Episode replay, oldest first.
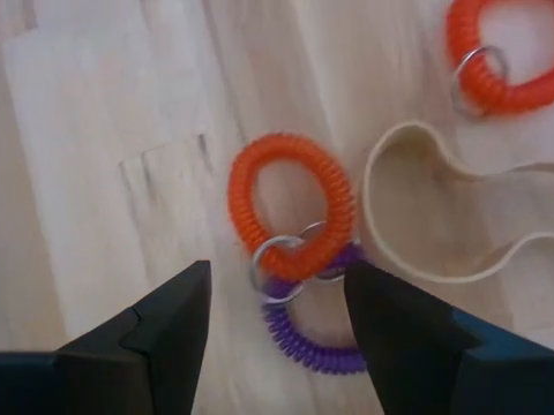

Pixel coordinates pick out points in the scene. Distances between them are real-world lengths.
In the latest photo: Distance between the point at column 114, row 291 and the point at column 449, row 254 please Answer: About 0.135 meters
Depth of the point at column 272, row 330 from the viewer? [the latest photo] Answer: About 0.147 meters
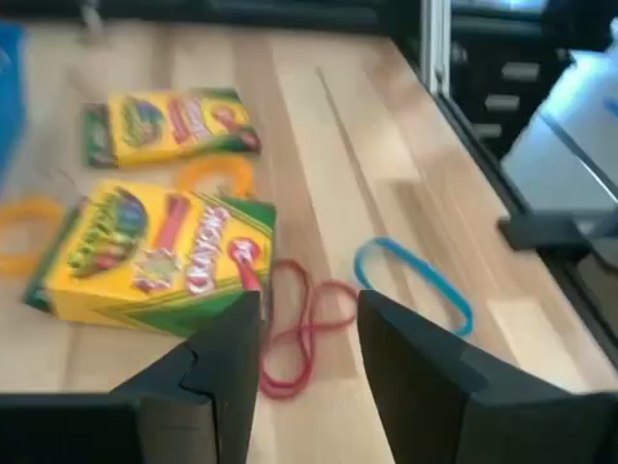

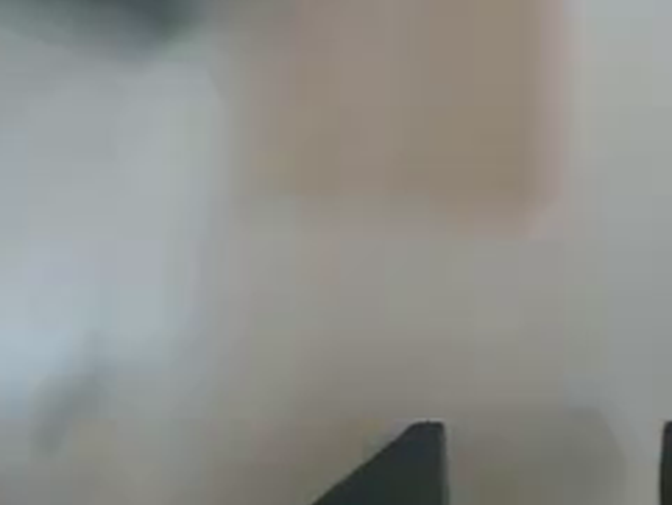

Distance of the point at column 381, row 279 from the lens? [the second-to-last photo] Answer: About 0.242 meters
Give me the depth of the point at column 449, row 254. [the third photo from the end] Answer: About 0.143 meters
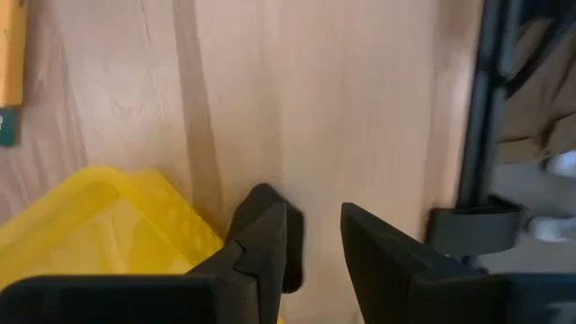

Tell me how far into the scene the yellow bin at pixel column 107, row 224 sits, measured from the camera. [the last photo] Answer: About 0.137 meters
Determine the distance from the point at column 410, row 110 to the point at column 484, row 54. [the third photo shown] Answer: About 0.012 meters
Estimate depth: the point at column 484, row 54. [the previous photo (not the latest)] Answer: About 0.116 meters
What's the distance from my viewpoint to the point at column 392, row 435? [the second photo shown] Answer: About 0.086 meters
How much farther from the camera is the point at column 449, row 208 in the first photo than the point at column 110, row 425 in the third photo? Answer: 0.028 meters
